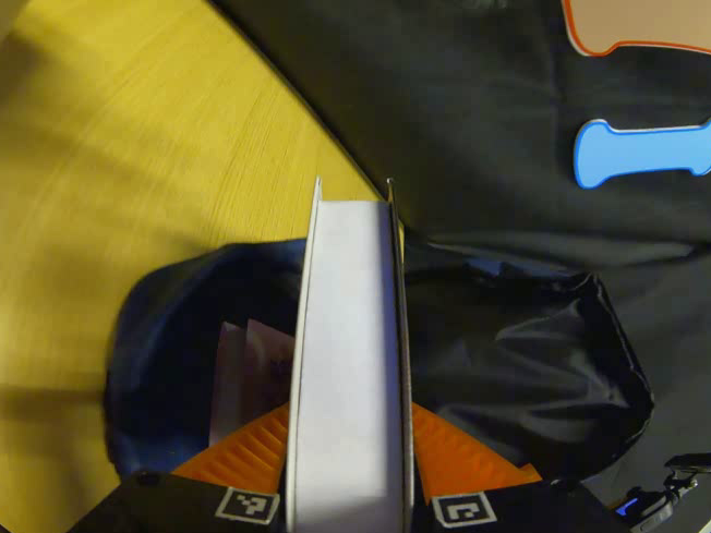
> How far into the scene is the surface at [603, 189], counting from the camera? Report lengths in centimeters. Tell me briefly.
The surface at [603, 189] sits about 44.6 centimeters away.
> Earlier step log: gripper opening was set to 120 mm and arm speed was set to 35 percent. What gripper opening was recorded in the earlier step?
120 mm
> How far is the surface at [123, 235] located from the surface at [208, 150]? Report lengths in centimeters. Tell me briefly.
It comes to 12.3 centimeters.
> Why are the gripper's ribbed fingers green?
The ribbed fingers are not green; they are orange.
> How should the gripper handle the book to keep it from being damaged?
It should grip both covers firmly but gently, keeping the book closed so that the pages do not bend.
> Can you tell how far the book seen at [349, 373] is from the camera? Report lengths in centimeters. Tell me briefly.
About 10.8 centimeters.
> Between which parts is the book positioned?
The book is between the two fingers of the gripper.
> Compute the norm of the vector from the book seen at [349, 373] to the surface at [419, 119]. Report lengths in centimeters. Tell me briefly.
Around 36.9 centimeters.
